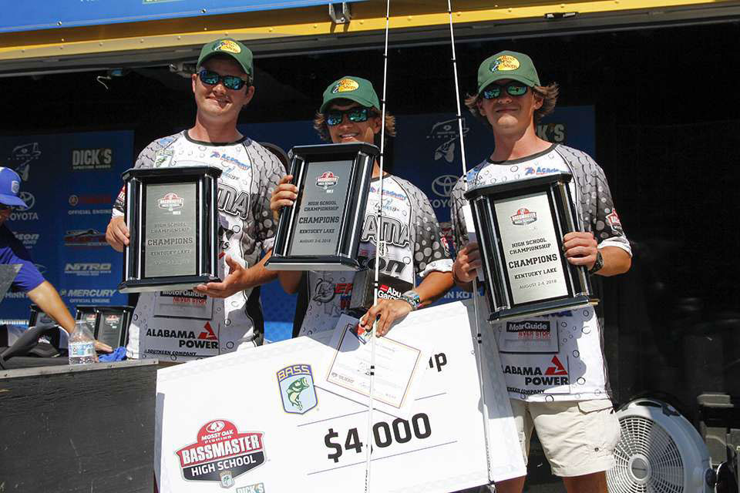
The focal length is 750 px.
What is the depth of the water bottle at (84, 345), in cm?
258.8
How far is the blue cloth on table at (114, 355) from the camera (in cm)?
308.0
